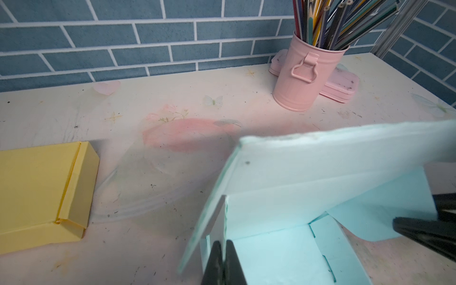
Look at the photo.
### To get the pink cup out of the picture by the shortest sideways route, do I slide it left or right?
Right

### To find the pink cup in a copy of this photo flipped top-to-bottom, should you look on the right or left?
Right

